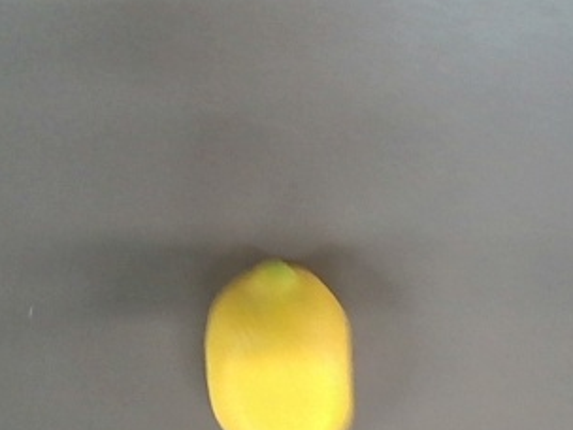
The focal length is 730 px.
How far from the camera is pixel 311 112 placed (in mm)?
298

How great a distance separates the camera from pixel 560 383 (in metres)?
0.324

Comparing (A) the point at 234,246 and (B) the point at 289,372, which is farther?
(A) the point at 234,246

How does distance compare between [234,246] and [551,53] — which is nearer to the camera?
[551,53]

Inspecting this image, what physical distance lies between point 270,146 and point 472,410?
153mm

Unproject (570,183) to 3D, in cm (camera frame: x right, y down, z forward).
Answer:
(11.8, -1.3, 29.8)

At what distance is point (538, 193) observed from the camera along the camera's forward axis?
30.0 centimetres

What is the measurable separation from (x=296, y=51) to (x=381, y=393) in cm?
15.7

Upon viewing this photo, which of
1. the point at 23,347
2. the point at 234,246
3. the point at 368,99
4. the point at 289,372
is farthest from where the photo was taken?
the point at 23,347

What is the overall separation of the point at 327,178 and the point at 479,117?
2.62 inches

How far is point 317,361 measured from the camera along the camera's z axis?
0.904 feet

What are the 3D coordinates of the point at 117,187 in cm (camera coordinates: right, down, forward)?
(-7.1, -1.1, 31.3)

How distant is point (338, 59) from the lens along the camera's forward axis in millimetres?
291

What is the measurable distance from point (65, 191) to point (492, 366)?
20.3 centimetres

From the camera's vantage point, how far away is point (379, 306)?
12.59 inches

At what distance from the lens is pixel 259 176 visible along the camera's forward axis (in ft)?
1.007

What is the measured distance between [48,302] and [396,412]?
0.167m

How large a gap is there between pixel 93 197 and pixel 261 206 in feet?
0.235

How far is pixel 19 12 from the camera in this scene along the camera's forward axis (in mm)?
295

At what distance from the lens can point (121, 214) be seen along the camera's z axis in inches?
12.44

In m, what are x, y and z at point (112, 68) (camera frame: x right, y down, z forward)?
(-0.069, -0.058, 0.299)

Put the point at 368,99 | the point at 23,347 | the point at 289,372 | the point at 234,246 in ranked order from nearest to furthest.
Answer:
1. the point at 289,372
2. the point at 368,99
3. the point at 234,246
4. the point at 23,347

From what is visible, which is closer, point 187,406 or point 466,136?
point 466,136
